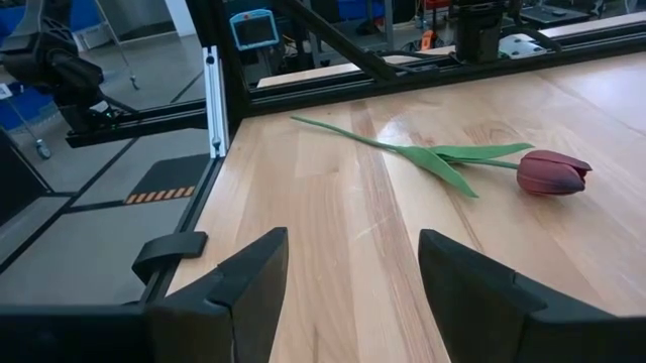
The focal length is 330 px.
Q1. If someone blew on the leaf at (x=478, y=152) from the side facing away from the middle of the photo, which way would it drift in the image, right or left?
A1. Left

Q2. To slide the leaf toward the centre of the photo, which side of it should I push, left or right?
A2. Right

